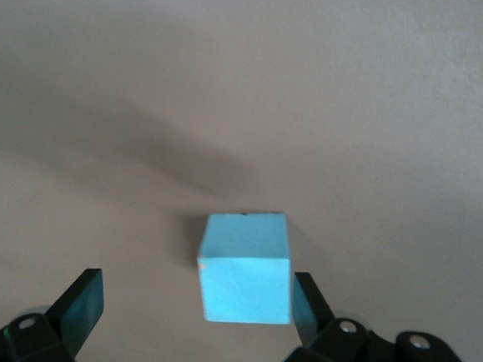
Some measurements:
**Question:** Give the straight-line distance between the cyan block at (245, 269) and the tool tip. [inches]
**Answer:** 2.1

